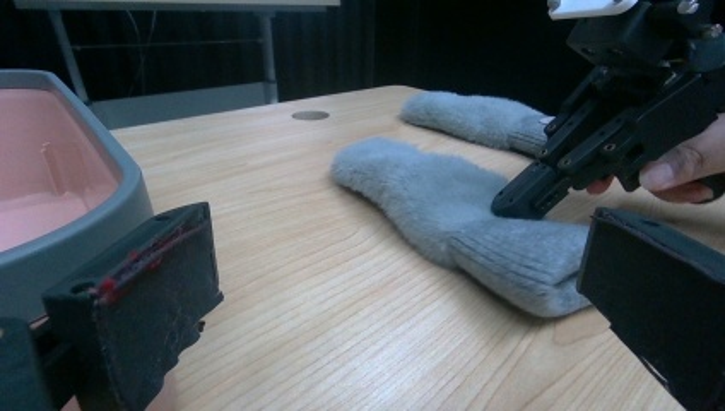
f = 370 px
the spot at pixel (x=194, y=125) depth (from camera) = 0.45 m
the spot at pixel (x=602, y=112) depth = 0.22 m
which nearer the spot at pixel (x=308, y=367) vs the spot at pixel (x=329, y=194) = The spot at pixel (x=308, y=367)
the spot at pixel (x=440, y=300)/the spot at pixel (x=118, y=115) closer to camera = The spot at pixel (x=440, y=300)
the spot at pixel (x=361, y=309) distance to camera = 0.18 m
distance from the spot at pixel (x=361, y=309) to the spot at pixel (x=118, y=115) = 1.50 m
